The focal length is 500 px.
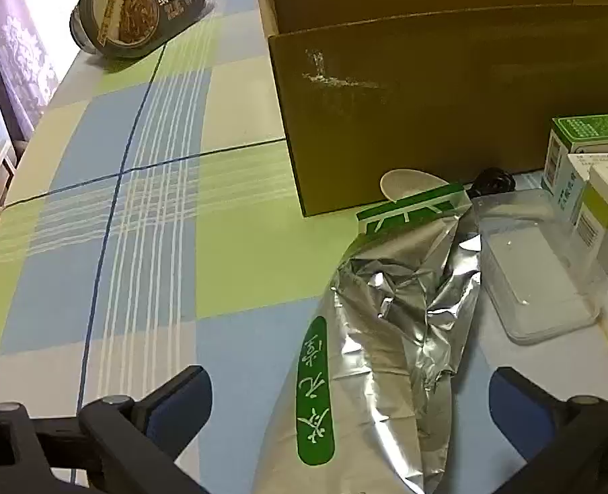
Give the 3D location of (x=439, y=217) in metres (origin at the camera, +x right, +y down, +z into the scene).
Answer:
(0.067, -0.015, 0.245)

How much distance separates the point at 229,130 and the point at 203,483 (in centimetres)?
30.0

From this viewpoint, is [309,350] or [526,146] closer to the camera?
[309,350]

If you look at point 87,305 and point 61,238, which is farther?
point 61,238

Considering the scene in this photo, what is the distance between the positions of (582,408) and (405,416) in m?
0.091

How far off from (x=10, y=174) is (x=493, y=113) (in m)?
1.391

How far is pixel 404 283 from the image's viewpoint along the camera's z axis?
230 millimetres

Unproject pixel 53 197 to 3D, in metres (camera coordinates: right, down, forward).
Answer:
(-0.220, -0.044, 0.403)

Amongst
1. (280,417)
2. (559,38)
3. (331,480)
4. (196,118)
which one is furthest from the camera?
(196,118)

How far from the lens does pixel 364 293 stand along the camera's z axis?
0.219 metres

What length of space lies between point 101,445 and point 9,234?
0.373 m

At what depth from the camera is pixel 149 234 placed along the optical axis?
348 millimetres

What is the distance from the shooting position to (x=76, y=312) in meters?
0.304

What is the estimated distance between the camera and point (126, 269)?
0.326 m

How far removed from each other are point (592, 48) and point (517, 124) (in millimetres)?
73

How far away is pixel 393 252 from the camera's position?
0.232 metres

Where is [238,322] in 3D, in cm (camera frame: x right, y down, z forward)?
(-3.7, 4.2, 28.2)

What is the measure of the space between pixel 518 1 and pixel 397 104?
286 millimetres

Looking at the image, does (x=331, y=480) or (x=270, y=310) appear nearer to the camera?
(x=331, y=480)

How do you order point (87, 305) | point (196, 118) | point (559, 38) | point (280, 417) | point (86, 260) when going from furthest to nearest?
point (196, 118), point (86, 260), point (87, 305), point (559, 38), point (280, 417)

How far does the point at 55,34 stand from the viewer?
1.384 metres

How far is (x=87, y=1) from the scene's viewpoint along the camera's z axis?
502 millimetres

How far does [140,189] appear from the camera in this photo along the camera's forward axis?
388 millimetres
